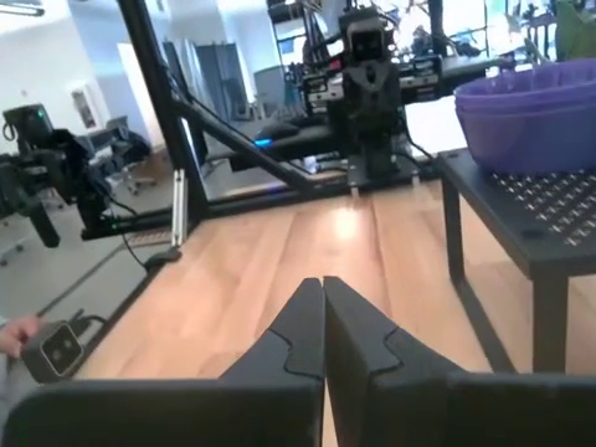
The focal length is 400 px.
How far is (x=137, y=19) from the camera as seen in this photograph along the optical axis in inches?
26.22

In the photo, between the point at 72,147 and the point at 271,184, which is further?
the point at 271,184

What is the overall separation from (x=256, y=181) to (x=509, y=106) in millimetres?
721

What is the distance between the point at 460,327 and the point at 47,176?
688 mm

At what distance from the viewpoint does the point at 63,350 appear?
407mm

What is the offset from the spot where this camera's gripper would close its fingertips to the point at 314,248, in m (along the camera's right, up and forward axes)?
(0.016, -0.017, 0.462)

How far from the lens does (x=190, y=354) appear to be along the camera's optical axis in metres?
0.407

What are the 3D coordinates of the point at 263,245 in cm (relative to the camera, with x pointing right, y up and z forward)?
(-5.3, -3.4, 62.1)

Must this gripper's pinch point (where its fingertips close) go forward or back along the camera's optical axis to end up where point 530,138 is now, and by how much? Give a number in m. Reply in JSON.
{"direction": "forward", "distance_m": 0.159}

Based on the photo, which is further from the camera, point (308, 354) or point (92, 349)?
point (92, 349)

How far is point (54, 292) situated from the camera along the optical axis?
2.818m

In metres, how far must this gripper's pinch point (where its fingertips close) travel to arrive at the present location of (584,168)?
0.250

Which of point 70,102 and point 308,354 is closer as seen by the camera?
point 308,354

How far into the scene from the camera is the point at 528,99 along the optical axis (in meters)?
0.256

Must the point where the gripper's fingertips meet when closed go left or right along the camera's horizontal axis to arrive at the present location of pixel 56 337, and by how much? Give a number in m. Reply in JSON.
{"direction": "left", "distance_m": 0.256}

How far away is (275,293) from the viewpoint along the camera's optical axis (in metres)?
0.480

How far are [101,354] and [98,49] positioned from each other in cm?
504.6

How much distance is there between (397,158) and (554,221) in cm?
56.1

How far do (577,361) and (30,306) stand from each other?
3.168 metres

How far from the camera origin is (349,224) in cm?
62.3

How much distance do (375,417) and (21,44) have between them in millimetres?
5316

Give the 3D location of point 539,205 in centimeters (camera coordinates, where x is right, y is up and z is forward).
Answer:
(14.1, 1.0, 23.9)

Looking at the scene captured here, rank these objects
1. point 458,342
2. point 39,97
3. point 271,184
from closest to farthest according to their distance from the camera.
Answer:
point 458,342 < point 271,184 < point 39,97

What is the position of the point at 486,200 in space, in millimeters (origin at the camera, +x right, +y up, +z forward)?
(120, 15, 261)

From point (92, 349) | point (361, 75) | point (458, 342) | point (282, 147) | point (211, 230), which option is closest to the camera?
point (458, 342)

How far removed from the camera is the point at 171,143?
744mm

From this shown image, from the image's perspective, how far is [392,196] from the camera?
2.258 ft
